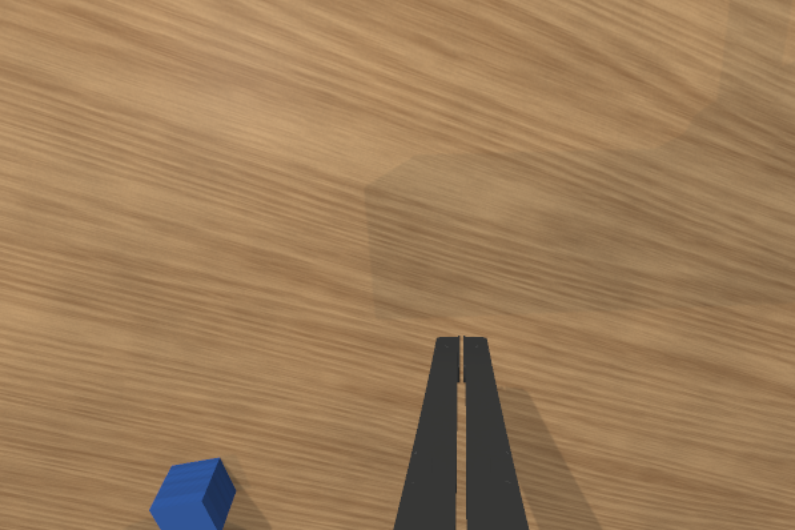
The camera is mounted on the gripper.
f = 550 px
### left or right of the gripper, the cube near (195, 497)? Return JSON.
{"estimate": "left"}

### Euclidean distance, fingertips → the spot at pixel (671, 438)? (Unit: millimetres) No need to be exact. Return JSON.
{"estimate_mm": 115}

### how far should the hand go to the side and up or down to be in front of the spot at pixel (337, 464)
(Unit: millimetres) No need to be exact. Return JSON. Use signs: + is right and up.
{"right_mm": -50, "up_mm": -74}

### Tell me how much farther the gripper must advance to line up with the spot at pixel (337, 464). (Unit: millimetres) No need to be exact. Return JSON.
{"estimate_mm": 21}

